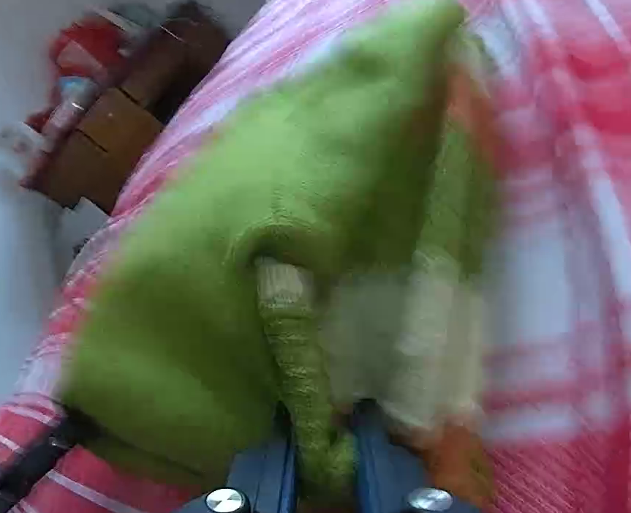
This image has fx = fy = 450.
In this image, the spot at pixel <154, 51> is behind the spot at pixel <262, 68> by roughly 127.7 centimetres.
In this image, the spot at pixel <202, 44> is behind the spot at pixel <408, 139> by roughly 186.2 centimetres.
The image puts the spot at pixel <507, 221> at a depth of 13.9 centimetres.
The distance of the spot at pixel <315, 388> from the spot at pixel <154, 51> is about 208.5 centimetres.
